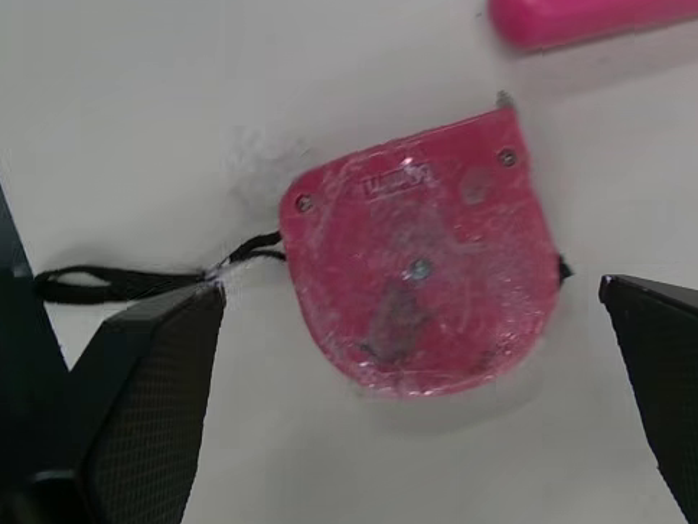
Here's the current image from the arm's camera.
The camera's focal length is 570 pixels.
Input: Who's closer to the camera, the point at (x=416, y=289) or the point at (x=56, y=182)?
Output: The point at (x=416, y=289).
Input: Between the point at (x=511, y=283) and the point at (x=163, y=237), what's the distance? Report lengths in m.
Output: About 0.088 meters.
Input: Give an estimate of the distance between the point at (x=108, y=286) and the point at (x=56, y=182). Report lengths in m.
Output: About 0.032 meters.
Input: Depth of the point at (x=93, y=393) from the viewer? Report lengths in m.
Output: About 0.062 meters.
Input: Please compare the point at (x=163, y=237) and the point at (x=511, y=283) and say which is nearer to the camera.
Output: The point at (x=511, y=283).
